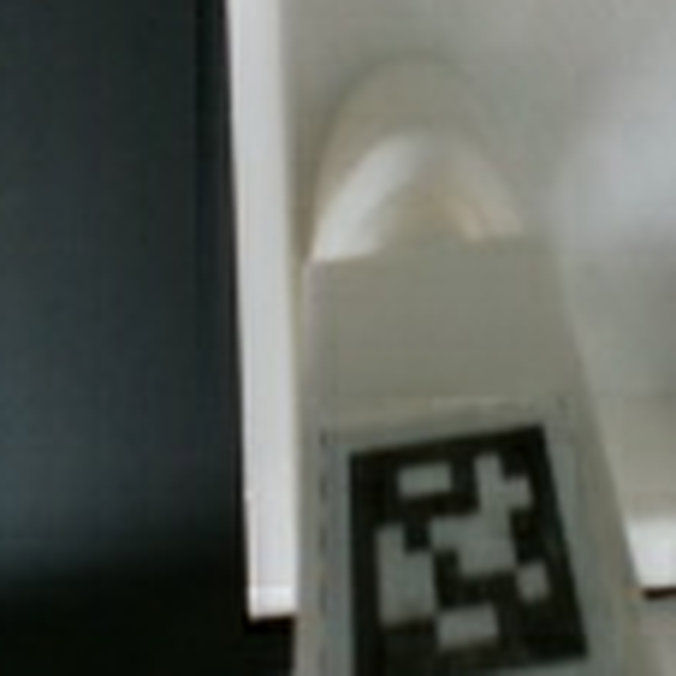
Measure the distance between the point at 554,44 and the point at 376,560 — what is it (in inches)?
3.27

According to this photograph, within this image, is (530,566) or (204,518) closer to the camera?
(530,566)

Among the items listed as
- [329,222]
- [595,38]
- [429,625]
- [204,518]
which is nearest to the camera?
[429,625]

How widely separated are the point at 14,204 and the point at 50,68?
0.048 ft

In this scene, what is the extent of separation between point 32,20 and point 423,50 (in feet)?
0.202

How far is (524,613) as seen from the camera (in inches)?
3.14

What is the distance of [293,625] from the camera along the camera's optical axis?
0.582 feet

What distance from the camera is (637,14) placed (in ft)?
0.492

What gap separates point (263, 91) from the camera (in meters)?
0.123

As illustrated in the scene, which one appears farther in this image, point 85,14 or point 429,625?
point 85,14

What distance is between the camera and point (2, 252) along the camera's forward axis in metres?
0.162

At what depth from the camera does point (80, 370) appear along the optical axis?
0.167 m

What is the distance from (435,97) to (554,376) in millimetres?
49

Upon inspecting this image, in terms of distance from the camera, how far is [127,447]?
17.0 cm

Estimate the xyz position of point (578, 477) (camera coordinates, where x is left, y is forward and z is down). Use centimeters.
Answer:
(-2.3, 8.8, 0.8)

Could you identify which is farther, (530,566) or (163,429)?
(163,429)

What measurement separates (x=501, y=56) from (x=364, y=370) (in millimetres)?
63

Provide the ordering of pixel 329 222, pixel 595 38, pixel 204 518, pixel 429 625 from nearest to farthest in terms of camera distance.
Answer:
pixel 429 625 < pixel 329 222 < pixel 595 38 < pixel 204 518

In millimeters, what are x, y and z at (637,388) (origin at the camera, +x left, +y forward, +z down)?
(-54, 163, 5)

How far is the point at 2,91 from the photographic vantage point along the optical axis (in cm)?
15.6

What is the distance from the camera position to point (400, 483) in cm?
9.0

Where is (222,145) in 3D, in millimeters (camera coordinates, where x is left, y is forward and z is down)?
(19, 158, -18)
